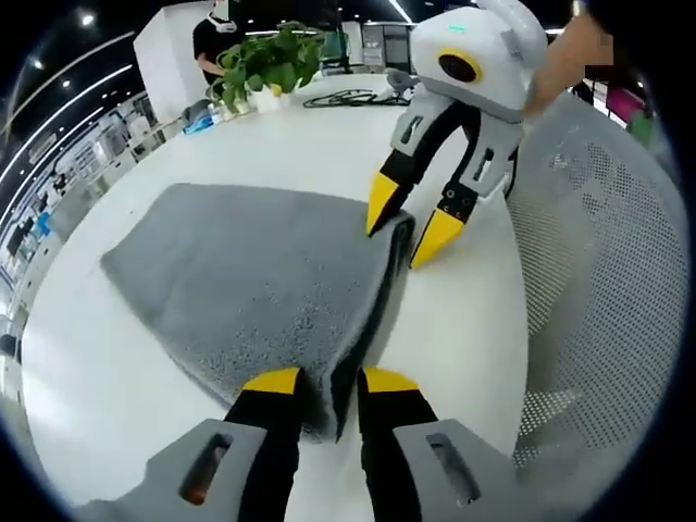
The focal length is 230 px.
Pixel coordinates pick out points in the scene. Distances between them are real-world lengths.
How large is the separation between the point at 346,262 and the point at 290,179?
0.15 m

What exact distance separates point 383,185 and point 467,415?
0.539 ft

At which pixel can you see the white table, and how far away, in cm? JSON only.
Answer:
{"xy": [306, 143], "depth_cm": 33.3}

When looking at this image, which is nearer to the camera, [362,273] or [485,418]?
[485,418]

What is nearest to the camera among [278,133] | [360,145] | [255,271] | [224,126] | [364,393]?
[364,393]

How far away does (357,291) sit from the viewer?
14.7cm

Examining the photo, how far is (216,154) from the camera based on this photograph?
1.232 ft

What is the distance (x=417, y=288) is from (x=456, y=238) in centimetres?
6.4

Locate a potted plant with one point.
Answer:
(265, 65)

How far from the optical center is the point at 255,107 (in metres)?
0.60

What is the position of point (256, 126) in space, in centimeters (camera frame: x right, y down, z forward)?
(-20.7, -34.0, 46.6)

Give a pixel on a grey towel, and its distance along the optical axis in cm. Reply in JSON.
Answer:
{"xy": [239, 284], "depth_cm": 15.8}

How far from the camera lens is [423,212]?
0.20 meters

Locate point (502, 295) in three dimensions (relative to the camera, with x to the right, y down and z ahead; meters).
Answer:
(0.120, 0.022, 0.139)

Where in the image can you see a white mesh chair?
(608, 284)

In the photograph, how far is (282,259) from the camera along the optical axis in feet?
0.56

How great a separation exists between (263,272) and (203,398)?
10.1cm

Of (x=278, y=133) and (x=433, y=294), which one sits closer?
(x=433, y=294)

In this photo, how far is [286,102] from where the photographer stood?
58.3 cm

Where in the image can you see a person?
(218, 32)

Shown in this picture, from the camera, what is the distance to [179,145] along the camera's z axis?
0.56 meters

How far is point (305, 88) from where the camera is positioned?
863 mm
